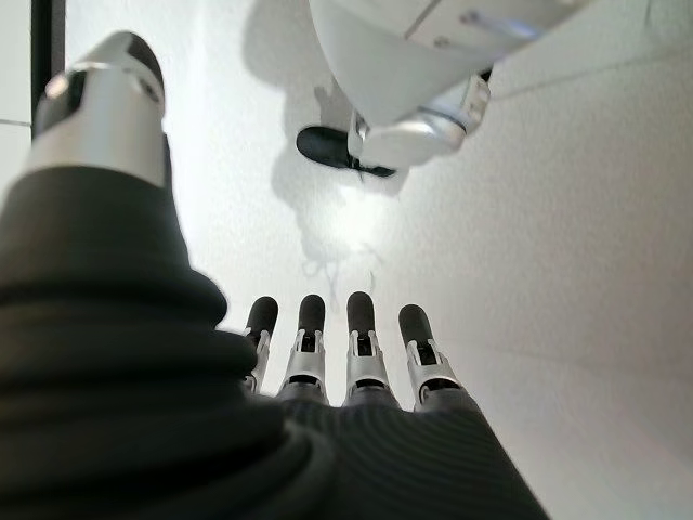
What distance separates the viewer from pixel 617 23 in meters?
0.567

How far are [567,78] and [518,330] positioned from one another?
1.520 ft

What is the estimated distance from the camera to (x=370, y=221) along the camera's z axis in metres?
0.635

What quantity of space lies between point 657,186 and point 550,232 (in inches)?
7.70

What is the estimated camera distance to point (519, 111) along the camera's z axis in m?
0.595

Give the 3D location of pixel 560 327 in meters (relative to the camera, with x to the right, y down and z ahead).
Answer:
(0.466, 0.170, 0.675)

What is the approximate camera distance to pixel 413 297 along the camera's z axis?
0.665 meters

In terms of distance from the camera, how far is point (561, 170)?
24.20 inches

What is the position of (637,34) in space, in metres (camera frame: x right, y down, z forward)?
(0.522, -0.343, 0.568)

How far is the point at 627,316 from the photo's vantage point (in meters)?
0.668

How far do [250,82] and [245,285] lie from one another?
1.209 feet

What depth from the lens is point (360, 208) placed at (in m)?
0.630

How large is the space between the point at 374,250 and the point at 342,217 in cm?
8.9

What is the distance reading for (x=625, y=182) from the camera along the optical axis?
2.023 ft

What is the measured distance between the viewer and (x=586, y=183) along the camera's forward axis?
0.619m

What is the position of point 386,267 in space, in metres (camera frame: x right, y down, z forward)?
(0.123, 0.051, 0.653)

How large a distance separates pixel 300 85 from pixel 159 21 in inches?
9.96

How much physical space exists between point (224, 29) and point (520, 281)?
2.285 feet
